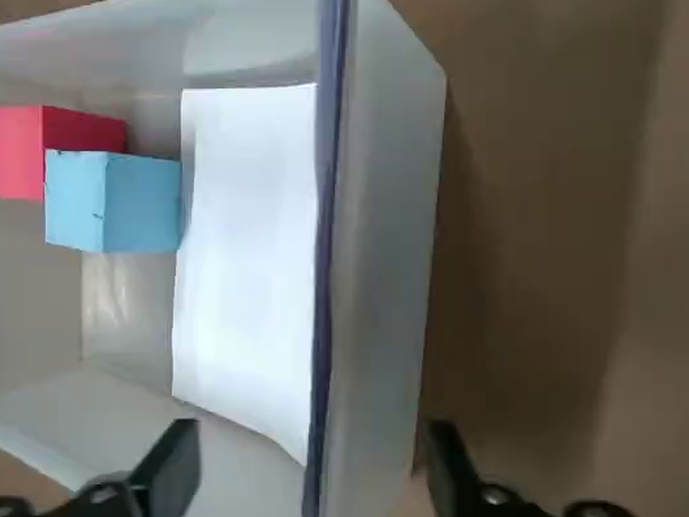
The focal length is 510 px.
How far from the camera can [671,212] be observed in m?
0.206

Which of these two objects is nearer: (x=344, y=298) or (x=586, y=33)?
(x=344, y=298)

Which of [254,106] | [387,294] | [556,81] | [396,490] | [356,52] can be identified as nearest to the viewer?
[356,52]

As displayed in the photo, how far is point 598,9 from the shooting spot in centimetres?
21.6

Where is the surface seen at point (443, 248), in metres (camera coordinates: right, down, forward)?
(0.050, -0.005, 0.256)

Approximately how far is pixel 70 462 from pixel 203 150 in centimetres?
20.2

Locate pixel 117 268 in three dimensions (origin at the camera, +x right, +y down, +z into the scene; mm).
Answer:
(-173, 8, 384)

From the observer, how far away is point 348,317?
0.172 meters

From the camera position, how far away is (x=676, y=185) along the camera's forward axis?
0.673 ft

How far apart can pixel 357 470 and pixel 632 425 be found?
123 mm

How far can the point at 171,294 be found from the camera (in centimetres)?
35.6

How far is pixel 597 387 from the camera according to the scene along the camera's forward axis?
0.224 meters

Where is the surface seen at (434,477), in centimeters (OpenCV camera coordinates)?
(2.3, 5.6, 12.7)

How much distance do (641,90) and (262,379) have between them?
0.252 metres

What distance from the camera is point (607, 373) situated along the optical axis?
22.2cm

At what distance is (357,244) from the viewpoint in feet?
0.569

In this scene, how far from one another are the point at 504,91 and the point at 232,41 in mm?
134

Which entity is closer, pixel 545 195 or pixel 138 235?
pixel 545 195

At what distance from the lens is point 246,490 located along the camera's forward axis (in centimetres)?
25.9

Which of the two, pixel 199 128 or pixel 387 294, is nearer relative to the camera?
pixel 387 294

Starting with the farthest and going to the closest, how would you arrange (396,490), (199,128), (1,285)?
(1,285)
(199,128)
(396,490)

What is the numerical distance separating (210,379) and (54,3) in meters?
0.325

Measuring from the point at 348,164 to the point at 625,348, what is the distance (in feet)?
0.493
